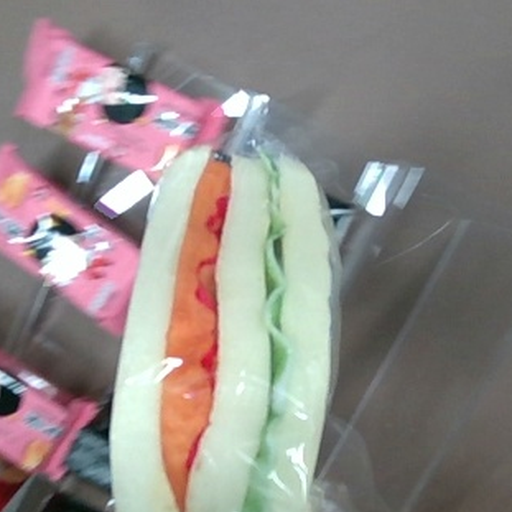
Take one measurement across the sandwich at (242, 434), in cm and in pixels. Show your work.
True size ≈ 4.4 cm
Opposite edges: (113, 413), (318, 447)
Size in pixels = sqrt((318 - 113)^2 + (447 - 413)^2) = 208 px
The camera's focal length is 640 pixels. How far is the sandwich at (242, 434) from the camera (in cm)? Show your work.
Distance from the camera = focal length * true size / size in pixels = 640 * 4.4 / 208 = 13.5 cm
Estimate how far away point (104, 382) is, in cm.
45.2
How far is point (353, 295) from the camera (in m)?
0.43
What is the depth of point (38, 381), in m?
0.40
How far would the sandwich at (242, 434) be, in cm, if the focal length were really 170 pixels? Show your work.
Distance from the camera = focal length * true size / size in pixels = 170 * 4.4 / 208 = 3.6 cm
